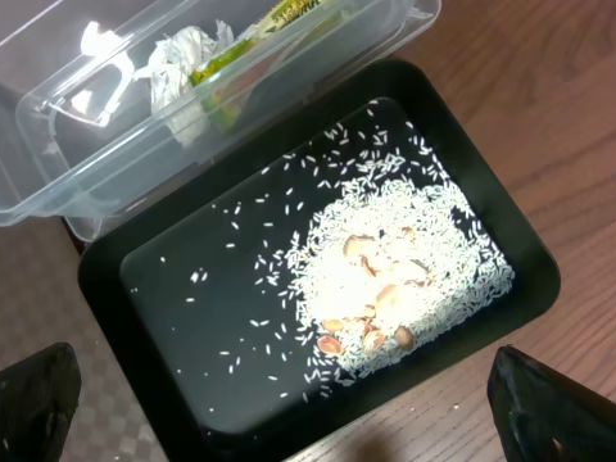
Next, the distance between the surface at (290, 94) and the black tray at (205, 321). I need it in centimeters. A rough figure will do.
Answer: roughly 18 cm
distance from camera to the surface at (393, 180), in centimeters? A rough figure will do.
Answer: roughly 30 cm
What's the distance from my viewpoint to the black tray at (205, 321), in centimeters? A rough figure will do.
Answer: roughly 31 cm
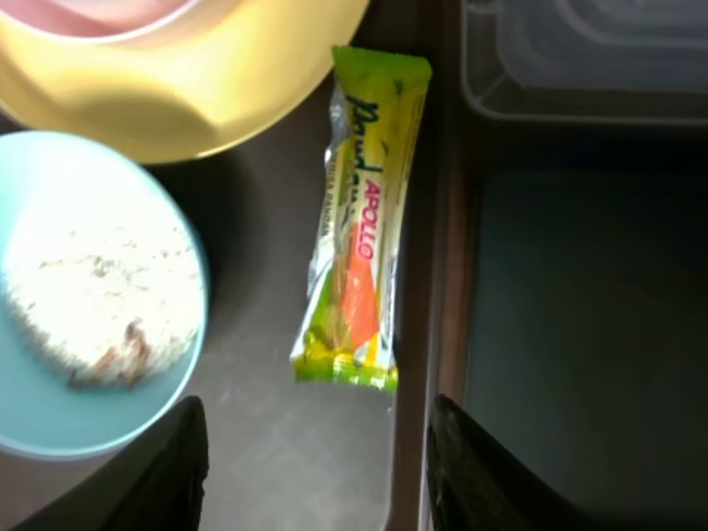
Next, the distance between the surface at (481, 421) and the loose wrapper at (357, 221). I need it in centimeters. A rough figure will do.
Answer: roughly 11 cm
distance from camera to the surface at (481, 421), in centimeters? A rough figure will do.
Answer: roughly 22 cm
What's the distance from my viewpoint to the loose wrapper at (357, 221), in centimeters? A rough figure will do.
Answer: roughly 18 cm
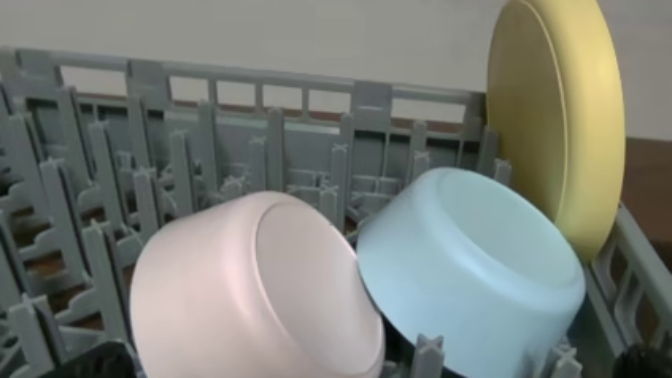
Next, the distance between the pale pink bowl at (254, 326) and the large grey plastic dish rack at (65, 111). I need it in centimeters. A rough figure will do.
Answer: roughly 34 cm
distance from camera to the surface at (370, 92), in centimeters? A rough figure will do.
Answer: roughly 43 cm
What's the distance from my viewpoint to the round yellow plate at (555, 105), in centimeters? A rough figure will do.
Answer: roughly 26 cm
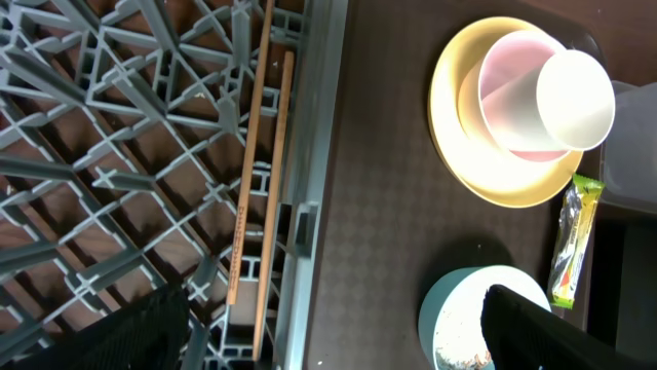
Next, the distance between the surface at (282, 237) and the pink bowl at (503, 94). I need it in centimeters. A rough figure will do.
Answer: roughly 22 cm
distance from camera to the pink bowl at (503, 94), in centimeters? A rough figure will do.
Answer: roughly 28 cm
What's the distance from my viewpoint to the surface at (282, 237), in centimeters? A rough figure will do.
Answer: roughly 26 cm
